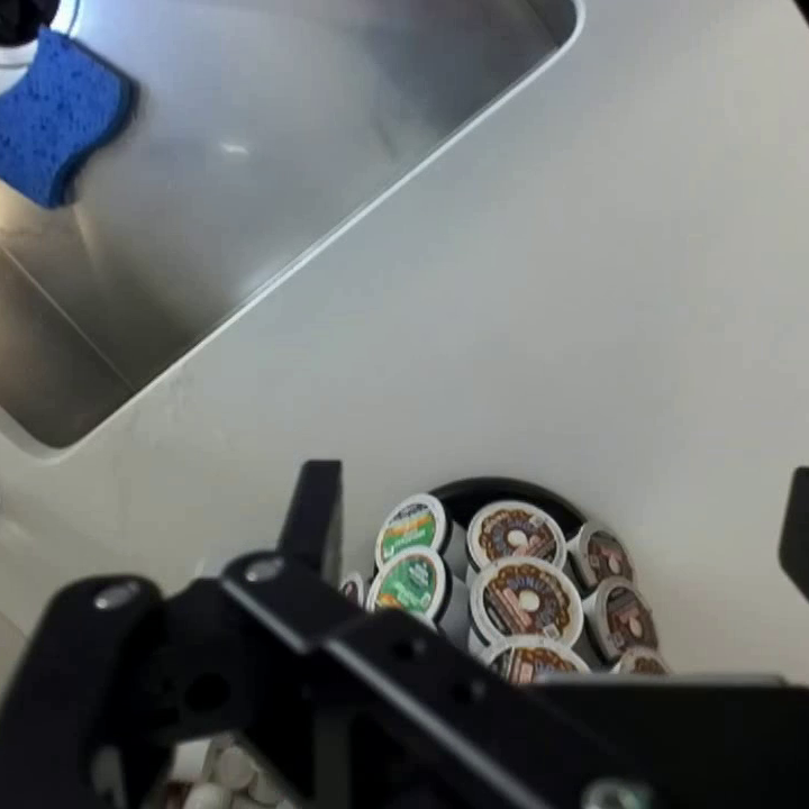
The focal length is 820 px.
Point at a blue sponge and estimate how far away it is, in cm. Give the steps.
Pixel: (44, 125)
Opposite edges: (6, 181), (96, 58)
Size in the image = √((96 - 6)² + (181 - 58)²) = 152 px
Physical size ≈ 11.4 cm
Distance from the camera = focal length · physical size / size in the image = 820 · 11.4 / 152 = 61.5 cm
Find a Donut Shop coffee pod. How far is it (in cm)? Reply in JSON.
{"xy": [514, 529], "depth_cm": 42.2}
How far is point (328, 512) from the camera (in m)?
0.14
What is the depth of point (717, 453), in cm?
49.0
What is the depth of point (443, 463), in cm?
50.6
